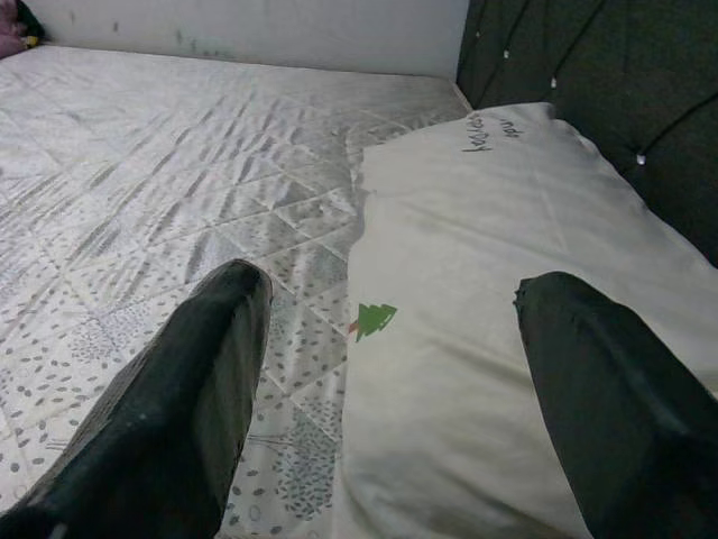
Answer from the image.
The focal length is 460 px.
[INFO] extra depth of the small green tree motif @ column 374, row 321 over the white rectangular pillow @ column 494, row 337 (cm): 7.0
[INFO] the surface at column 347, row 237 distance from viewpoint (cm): 67.0
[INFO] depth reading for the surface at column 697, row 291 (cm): 33.0
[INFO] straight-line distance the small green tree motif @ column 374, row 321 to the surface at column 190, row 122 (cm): 76.8
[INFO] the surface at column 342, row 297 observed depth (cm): 56.3
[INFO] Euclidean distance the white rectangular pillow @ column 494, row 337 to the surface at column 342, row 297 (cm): 26.7
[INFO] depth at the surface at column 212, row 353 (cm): 6.7
